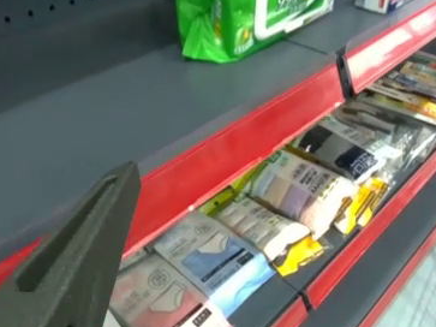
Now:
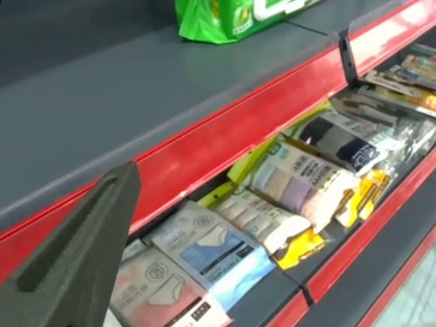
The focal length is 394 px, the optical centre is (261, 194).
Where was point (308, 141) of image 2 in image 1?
[307, 149]
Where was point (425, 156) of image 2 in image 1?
[423, 163]
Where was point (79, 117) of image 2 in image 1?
[88, 137]
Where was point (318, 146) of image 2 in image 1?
[317, 153]
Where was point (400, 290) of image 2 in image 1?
[398, 296]
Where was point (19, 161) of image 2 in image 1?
[32, 182]
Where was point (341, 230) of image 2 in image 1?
[340, 236]
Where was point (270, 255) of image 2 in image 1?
[270, 262]
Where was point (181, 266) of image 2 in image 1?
[183, 273]
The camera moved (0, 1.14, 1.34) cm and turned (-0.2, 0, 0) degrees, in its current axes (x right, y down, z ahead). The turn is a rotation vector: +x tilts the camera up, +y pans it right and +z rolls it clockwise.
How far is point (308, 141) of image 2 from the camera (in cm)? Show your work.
In image 1: (307, 149)
Lens distortion: small
Corrected for the turn = (307, 149) rotated by (0.2, 0, 0) degrees = (307, 148)
Disparity in y = 148 - 141 = 7 px, too small to triangulate
Depth: about 81.1 cm
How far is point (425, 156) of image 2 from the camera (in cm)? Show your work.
In image 1: (423, 163)
Lens distortion: small
Corrected for the turn = (423, 163) rotated by (0.2, 0, 0) degrees = (423, 162)
Disparity in y = 162 - 156 = 6 px, too small to triangulate
Depth: about 89.4 cm
